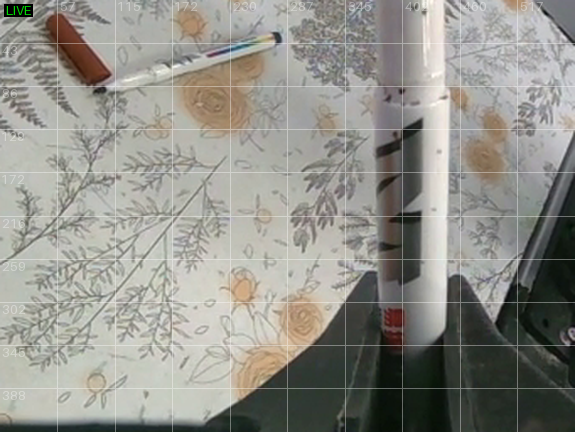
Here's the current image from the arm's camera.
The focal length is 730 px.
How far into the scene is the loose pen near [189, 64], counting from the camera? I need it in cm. In this image, the depth of the loose pen near [189, 64] is roughly 44.0 cm.
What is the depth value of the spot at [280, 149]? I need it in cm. The camera depth at the spot at [280, 149] is 45.7 cm.
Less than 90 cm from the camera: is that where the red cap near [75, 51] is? yes
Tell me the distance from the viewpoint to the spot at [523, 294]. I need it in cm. The estimated depth of the spot at [523, 294] from the camera is 50.3 cm.
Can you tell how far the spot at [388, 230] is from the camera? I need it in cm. The spot at [388, 230] appears at a camera distance of 9.7 cm.
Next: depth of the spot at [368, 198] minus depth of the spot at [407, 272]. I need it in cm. The depth gap between the spot at [407, 272] and the farther spot at [368, 198] is 37.7 cm.
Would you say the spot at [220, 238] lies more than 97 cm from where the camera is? no
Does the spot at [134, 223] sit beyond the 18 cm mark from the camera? yes
